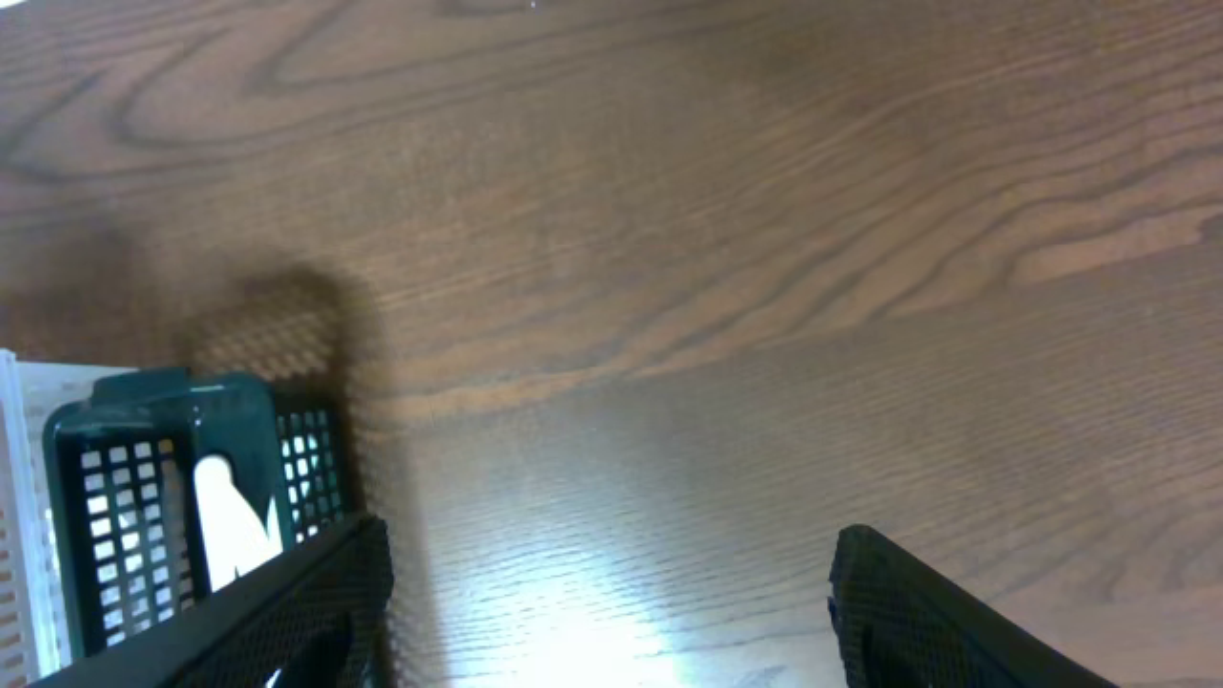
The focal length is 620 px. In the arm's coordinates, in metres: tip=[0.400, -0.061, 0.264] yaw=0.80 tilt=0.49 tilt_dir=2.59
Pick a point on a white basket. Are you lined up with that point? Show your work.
White basket: pixel (41, 385)
Going straight down, the gripper lands at: (660, 425)
Gap right in the image ≈ -0.335 m
Gap up in the image ≈ 0.020 m
Image right, in the arm's axes = (cos(yaw), sin(yaw)) = (cos(0.80), sin(0.80)) = (0.697, 0.717)
Image up, in the arm's axes = (-sin(yaw), cos(yaw)) = (-0.717, 0.697)
Move = gap right × image right + gap up × image up = -0.335 × (0.697, 0.717) + 0.020 × (-0.717, 0.697) = (-0.248, -0.226) m
Goal = tip + move = (0.400, -0.061) + (-0.248, -0.226) = (0.152, -0.287) m
Length of the move = √((-0.248)² + (-0.226)²) = 0.336 m
Lined up (within 0.02 m)? 0.336 ≥ 0.02, so no
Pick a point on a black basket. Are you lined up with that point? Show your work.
Black basket: pixel (176, 427)
Going straight down, the gripper lands at: (660, 425)
Gap right in the image ≈ -0.300 m
Gap up in the image ≈ -0.006 m
Image right, in the arm's axes = (cos(yaw), sin(yaw)) = (cos(0.80), sin(0.80)) = (0.697, 0.717)
Image up, in the arm's axes = (-sin(yaw), cos(yaw)) = (-0.717, 0.697)
Move = gap right × image right + gap up × image up = -0.300 × (0.697, 0.717) + (-0.006) × (-0.717, 0.697) = (-0.205, -0.219) m
Goal = tip + move = (0.400, -0.061) + (-0.205, -0.219) = (0.195, -0.280) m
Length of the move = √((-0.205)² + (-0.219)²) = 0.300 m
Lined up (within 0.02 m)? 0.300 ≥ 0.02, so no
